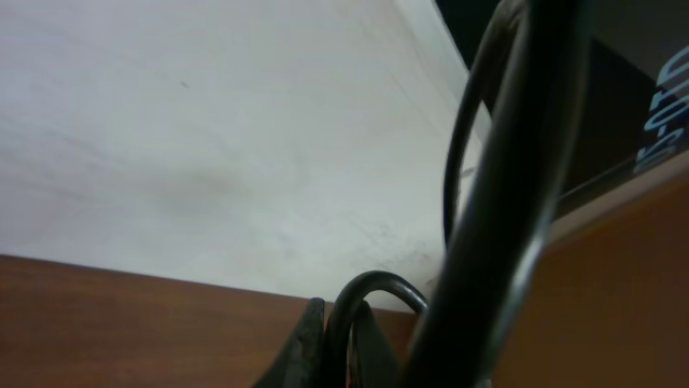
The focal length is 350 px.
> Depth estimate for the spot at <584, 332>, please. Measure in inches.
30.9 inches
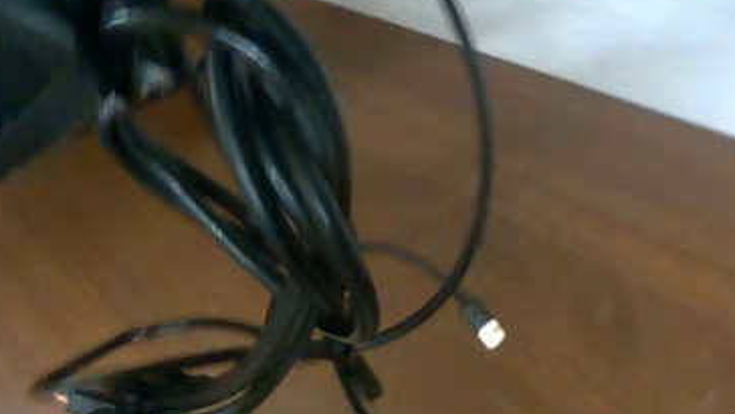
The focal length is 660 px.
> Depth estimate for the spot at <247, 301>, please. Measure in inches.
23.4 inches
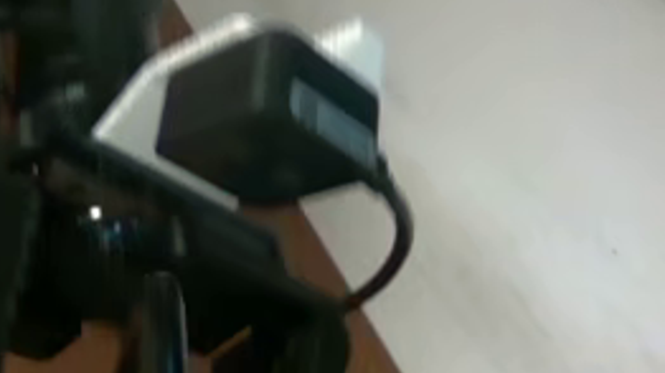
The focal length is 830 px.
> Depth estimate for the spot at <227, 125>, please. Measure in inches.
7.8 inches
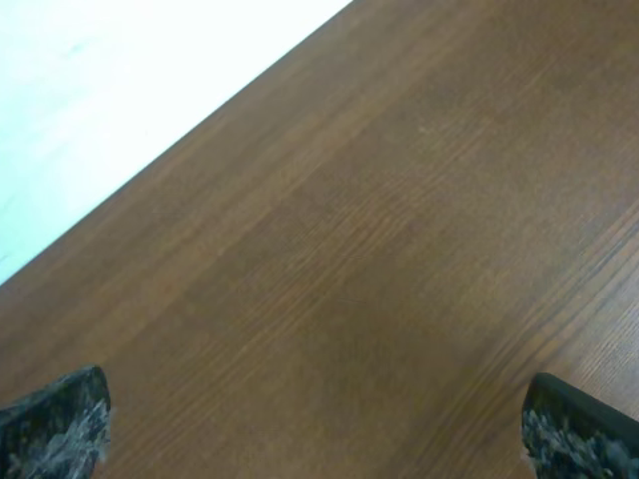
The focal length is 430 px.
> Depth estimate for the spot at <141, 189>, please. Measure in inches.
18.4 inches
